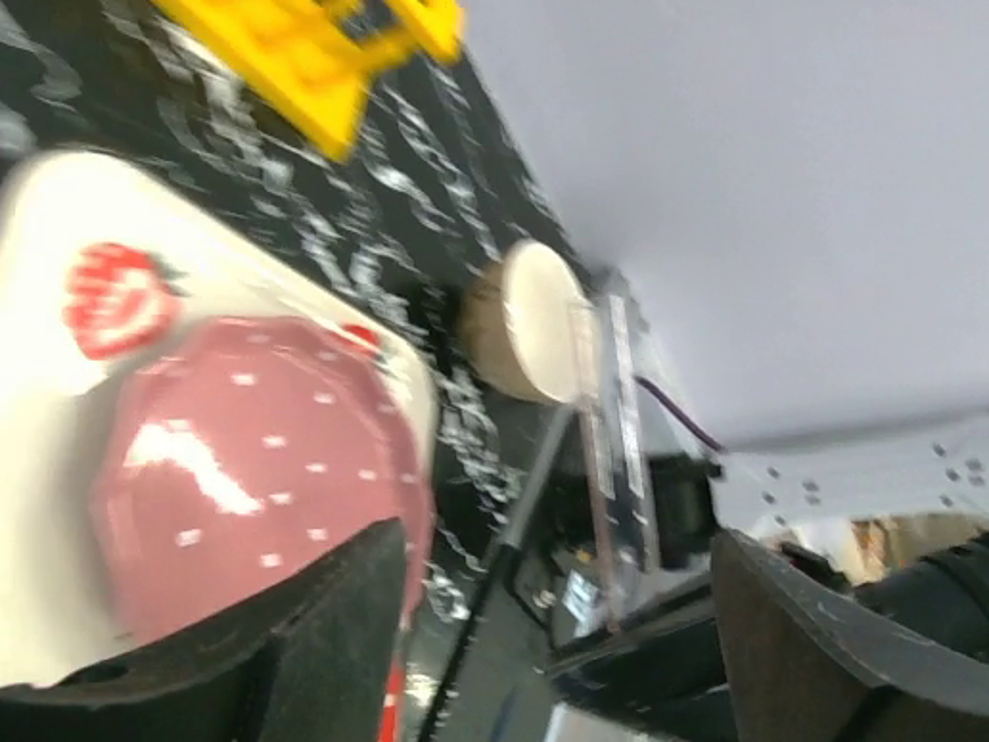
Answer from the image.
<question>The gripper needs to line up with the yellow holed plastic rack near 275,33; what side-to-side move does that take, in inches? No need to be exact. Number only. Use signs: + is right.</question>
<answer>-7</answer>
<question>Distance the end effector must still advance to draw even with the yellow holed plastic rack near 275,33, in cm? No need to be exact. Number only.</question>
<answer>36</answer>
